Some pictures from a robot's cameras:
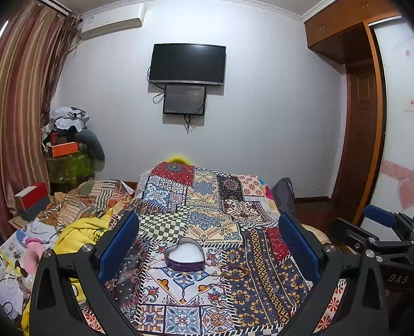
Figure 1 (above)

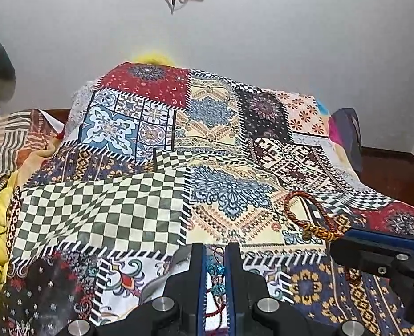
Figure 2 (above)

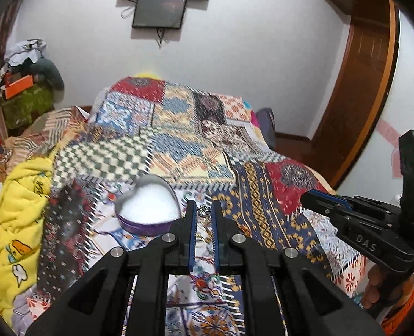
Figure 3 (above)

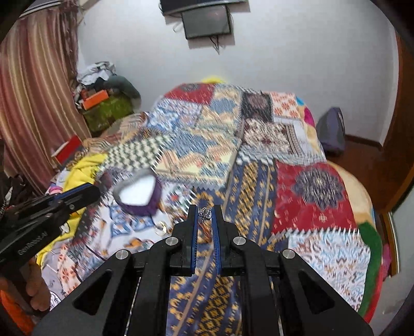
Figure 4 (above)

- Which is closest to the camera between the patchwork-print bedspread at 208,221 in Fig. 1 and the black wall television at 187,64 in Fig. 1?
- The patchwork-print bedspread.
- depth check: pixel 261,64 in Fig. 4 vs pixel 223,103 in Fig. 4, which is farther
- Pixel 261,64 in Fig. 4.
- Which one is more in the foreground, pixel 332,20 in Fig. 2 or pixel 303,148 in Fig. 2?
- Pixel 303,148 in Fig. 2.
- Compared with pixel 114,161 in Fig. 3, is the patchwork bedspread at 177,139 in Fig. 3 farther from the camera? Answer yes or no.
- Yes.
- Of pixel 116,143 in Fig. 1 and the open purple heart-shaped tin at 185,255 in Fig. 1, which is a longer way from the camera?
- Pixel 116,143 in Fig. 1.
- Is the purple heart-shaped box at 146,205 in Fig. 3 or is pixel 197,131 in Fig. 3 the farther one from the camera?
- Pixel 197,131 in Fig. 3.
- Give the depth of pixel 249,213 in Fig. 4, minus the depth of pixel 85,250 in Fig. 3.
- 0.08 metres.
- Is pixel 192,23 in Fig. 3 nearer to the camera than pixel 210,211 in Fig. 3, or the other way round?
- Pixel 210,211 in Fig. 3.
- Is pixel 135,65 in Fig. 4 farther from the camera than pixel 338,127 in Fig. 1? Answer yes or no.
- No.
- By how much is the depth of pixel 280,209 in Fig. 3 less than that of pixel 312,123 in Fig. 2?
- 0.45 metres.
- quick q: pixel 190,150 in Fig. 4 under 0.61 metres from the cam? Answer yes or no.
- Yes.
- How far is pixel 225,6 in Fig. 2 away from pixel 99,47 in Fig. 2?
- 0.70 metres.
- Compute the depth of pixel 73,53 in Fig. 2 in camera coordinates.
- 1.30 metres.
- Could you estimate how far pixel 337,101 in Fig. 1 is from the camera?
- 1.60 metres.
